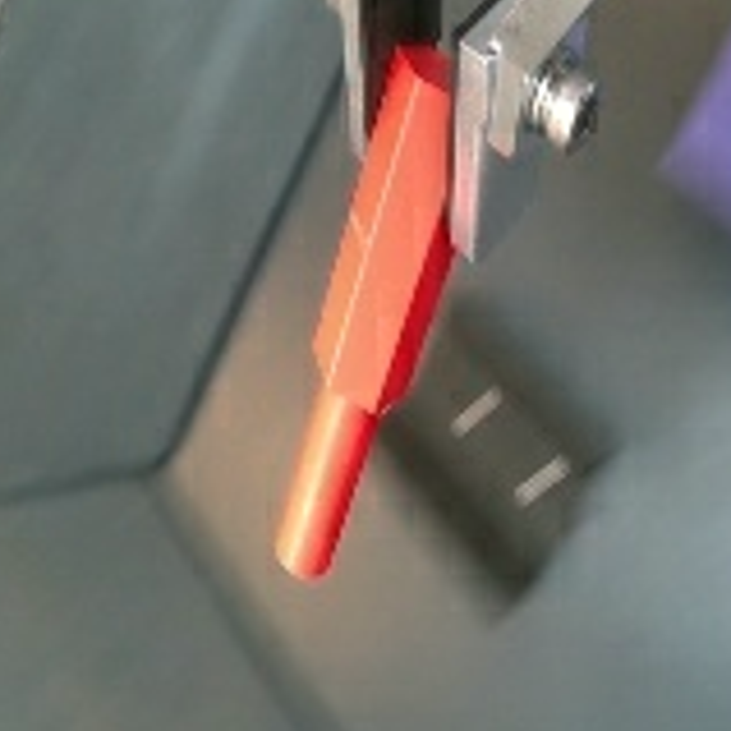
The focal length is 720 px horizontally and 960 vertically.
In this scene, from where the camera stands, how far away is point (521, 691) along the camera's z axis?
426mm

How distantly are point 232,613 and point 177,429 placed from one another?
118 mm

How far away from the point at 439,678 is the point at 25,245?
0.359 metres

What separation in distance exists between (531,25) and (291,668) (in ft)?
1.498

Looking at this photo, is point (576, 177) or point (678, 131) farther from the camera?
point (576, 177)

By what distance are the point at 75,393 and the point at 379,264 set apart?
0.459 metres

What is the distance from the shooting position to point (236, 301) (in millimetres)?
550

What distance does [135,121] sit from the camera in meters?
0.499

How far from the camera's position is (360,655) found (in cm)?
48.3

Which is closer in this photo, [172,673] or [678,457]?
[678,457]

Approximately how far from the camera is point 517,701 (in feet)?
1.401

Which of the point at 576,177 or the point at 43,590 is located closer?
the point at 576,177

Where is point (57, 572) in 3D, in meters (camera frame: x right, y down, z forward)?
(-0.225, 0.113, 0.541)

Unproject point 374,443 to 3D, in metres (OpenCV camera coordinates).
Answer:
(0.007, 0.039, 0.484)

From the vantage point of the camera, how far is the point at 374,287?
14.9 cm

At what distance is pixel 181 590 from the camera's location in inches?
21.23

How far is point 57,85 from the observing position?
48.4cm

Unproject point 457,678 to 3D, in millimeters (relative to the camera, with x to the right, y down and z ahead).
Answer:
(57, 144, 447)

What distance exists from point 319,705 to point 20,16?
0.396 meters

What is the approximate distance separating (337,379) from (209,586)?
1.371 ft

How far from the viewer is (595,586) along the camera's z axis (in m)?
0.406

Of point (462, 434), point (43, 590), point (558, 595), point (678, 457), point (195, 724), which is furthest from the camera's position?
point (43, 590)

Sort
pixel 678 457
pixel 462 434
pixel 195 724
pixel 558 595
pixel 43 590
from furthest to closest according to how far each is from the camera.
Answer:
pixel 43 590 > pixel 195 724 > pixel 462 434 > pixel 558 595 > pixel 678 457
